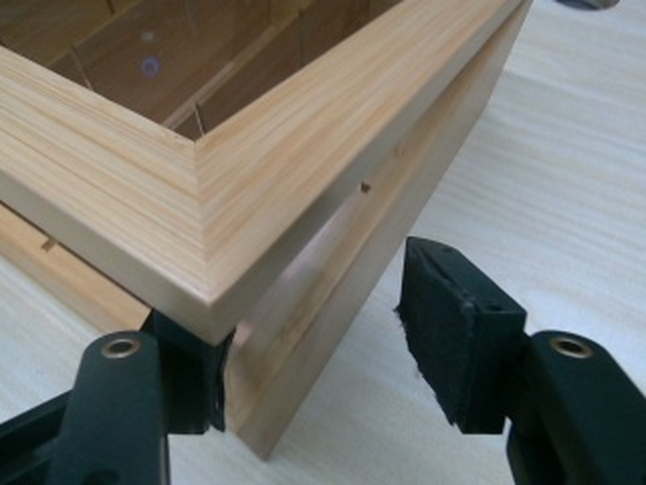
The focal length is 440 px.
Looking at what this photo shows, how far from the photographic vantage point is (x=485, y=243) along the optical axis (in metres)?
0.219

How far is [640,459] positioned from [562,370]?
15 millimetres

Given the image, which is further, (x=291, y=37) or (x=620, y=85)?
(x=620, y=85)

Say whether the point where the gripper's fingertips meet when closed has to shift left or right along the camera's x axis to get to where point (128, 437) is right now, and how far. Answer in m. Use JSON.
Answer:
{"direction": "left", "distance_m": 0.021}

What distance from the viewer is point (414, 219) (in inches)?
8.70

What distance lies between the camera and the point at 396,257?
21.2 cm

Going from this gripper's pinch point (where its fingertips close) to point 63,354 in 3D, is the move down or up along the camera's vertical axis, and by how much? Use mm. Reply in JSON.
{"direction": "down", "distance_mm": 40}

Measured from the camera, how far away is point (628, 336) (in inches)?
7.82

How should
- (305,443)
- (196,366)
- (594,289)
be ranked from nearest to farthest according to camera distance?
(196,366), (305,443), (594,289)

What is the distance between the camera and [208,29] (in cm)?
24.2

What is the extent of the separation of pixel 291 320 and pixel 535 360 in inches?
1.96

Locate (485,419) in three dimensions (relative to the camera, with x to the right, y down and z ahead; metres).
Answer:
(0.027, 0.030, 0.076)

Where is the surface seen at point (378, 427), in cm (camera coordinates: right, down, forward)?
(2.1, 7.2, 17.3)

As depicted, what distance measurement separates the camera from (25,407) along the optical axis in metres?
0.168

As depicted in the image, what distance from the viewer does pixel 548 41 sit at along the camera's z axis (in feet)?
1.003

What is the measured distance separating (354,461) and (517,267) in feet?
0.380

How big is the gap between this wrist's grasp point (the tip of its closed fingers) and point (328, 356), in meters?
0.075

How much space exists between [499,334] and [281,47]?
15.6 centimetres

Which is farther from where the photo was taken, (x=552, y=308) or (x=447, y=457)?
(x=552, y=308)

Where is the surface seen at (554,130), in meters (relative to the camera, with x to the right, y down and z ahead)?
(0.130, -0.064, 0.262)

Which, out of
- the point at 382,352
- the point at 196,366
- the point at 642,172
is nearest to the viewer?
the point at 196,366

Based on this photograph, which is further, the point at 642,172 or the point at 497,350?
the point at 642,172

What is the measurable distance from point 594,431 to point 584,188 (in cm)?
21.7

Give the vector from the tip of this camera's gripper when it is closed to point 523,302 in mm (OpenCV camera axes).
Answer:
(91, 18, 91)

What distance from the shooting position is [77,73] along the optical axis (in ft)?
0.591

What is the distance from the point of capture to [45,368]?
0.177 m

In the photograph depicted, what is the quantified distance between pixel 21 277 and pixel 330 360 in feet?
0.500
